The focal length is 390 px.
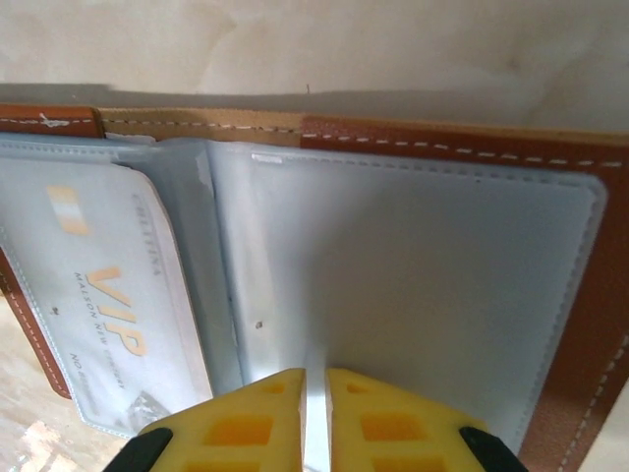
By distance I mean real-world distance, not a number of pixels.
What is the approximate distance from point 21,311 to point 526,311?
14.3cm

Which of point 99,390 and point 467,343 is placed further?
point 99,390

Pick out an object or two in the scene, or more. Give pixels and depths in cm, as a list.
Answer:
- thin pale leaf (313,433): 10.5 cm
- whitish VIP credit card (108,295): 9.3 cm
- opened card holder (580,324): 6.6 cm

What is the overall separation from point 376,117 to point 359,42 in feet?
0.039

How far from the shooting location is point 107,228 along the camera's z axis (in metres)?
0.083

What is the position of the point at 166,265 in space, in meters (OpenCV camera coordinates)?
(-0.031, 0.005, 0.081)

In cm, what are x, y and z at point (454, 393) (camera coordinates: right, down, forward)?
(3.0, 3.3, 8.3)

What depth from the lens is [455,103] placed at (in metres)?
0.061

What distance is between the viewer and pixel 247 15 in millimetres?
65

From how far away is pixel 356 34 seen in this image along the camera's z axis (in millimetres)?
61

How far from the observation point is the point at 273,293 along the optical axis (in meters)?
0.087

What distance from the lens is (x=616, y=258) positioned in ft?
0.195

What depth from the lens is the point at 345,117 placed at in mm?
66

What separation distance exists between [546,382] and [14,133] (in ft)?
0.411

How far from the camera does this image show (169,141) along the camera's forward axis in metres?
0.076

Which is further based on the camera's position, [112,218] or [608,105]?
[112,218]

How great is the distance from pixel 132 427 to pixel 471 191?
11.9 cm
